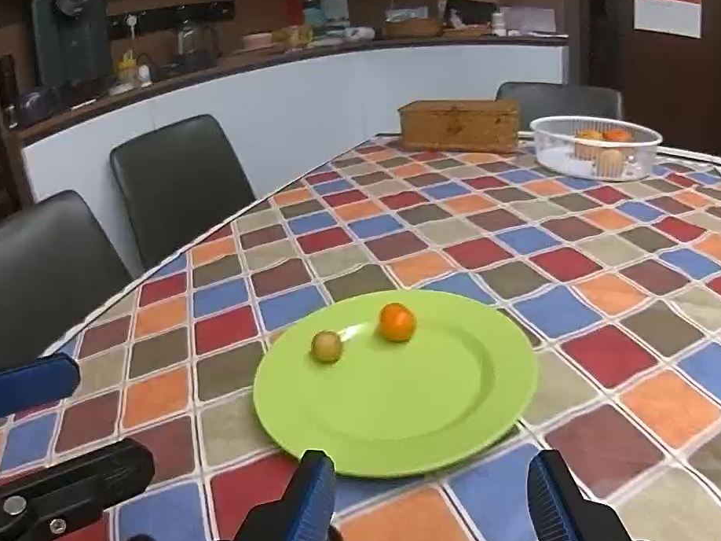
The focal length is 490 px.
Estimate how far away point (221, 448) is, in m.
0.33
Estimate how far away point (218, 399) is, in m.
0.38
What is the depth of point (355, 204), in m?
0.75
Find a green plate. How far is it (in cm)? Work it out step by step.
Pixel: (417, 404)
Edges: (255, 406), (535, 360)
Size in pixels = sqrt((535 - 255)**2 + (406 - 360)**2) = 284 px
True size ~ 21.7 cm
Distance = focal length * true size / size in pixels = 490 * 21.7 / 284 = 37.4 cm
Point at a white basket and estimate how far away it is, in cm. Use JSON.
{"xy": [587, 159], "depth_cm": 78.2}
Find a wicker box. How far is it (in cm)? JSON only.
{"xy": [430, 123], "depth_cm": 98.4}
